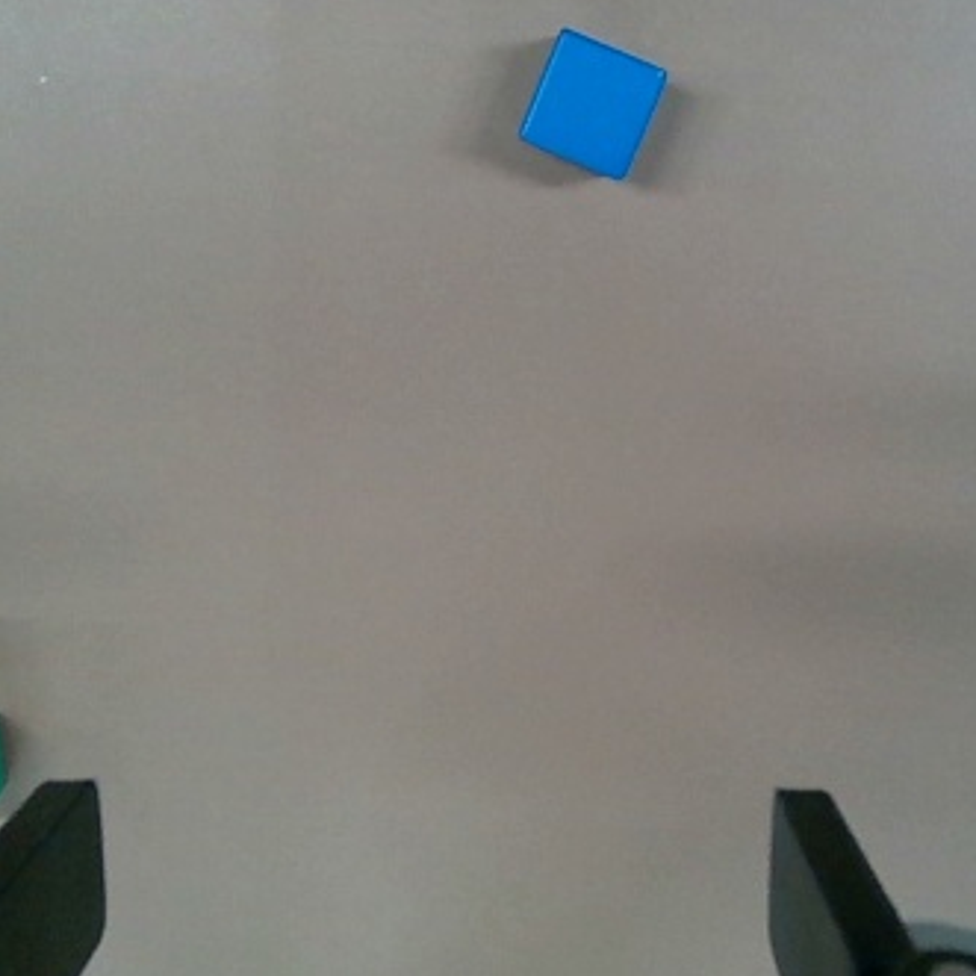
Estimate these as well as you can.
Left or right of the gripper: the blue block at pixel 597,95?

Right.

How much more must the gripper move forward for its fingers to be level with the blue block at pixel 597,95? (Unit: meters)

Around 0.34 m.

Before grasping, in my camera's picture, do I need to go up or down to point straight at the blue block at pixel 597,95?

Up.

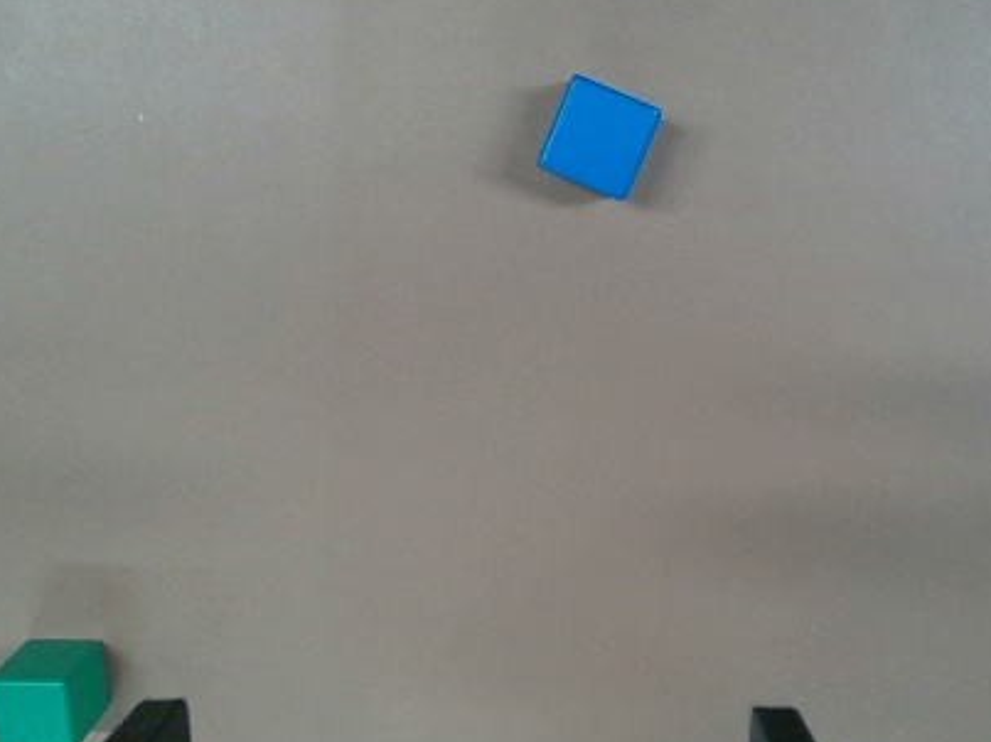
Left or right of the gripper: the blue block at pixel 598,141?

Right.

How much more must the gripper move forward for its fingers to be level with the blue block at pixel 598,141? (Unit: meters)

Around 0.34 m.

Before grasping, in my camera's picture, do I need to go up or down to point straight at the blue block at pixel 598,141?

Up.

